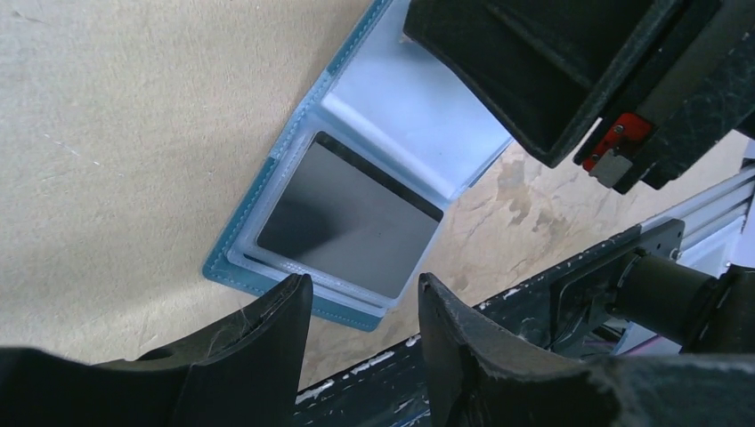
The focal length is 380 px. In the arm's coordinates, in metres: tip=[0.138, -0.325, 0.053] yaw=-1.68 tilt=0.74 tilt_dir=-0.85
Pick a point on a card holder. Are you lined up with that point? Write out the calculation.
Card holder: pixel (392, 140)
Going straight down, the gripper lands at: (327, 252)
Error right in the picture ≈ 0.036 m
Error up in the picture ≈ 0.049 m
Picture right, in the arm's axes = (cos(yaw), sin(yaw)) = (cos(-1.68), sin(-1.68)) = (-0.109, -0.994)
Picture up, in the arm's axes = (-sin(yaw), cos(yaw)) = (0.994, -0.109)
Move = error right × picture right + error up × picture up = 0.036 × (-0.109, -0.994) + 0.049 × (0.994, -0.109) = (0.045, -0.041) m
Goal = tip + move = (0.138, -0.325) + (0.045, -0.041) = (0.183, -0.366) m
Length of the move = √(0.045² + (-0.041)²) = 0.061 m
Lined up (within 0.02 m)? 0.061 ≥ 0.02, so no
